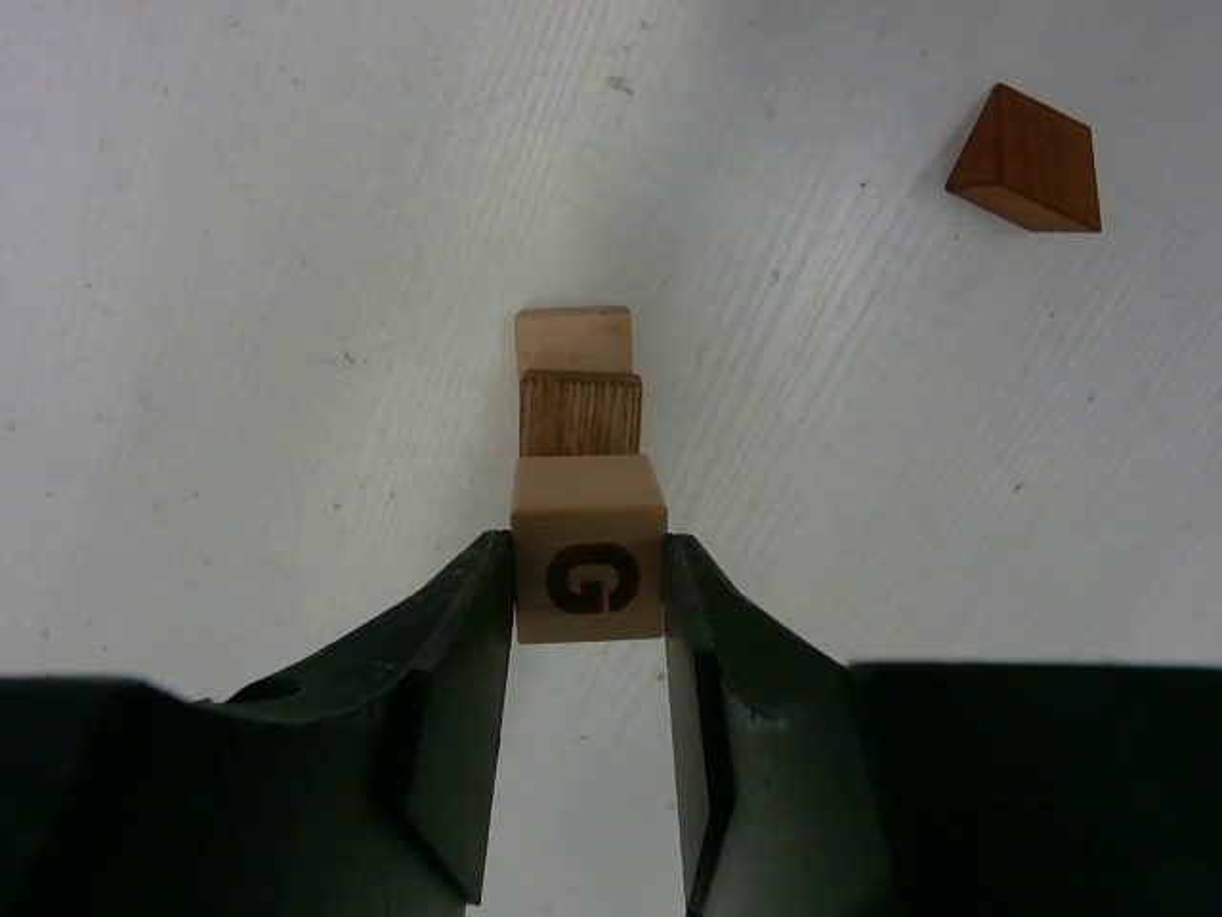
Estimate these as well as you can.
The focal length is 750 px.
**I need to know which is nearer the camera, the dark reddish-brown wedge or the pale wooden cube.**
the pale wooden cube

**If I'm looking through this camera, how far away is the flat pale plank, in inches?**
7.2 in

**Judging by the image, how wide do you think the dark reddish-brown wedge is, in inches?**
1.4 in

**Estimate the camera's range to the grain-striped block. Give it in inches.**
6.9 in

